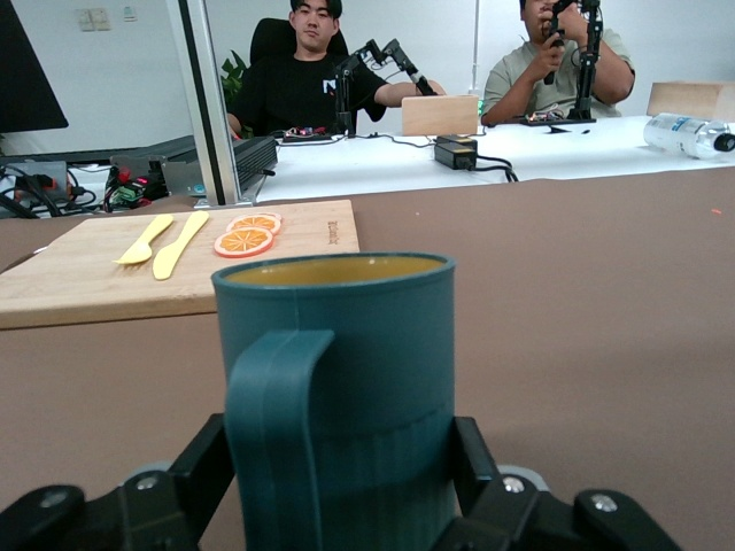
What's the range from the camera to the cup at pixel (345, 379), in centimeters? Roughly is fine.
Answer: Maybe 11 centimeters.
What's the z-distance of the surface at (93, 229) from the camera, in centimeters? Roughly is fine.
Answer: Somewhere near 51 centimeters.
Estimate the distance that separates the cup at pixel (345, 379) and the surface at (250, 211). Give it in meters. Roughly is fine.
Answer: About 0.46 meters apart.
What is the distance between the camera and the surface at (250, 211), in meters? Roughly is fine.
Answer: 0.54 meters from the camera.
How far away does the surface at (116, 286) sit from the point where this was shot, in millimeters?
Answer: Around 364 millimeters.
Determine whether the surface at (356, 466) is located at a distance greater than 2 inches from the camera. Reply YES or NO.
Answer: YES
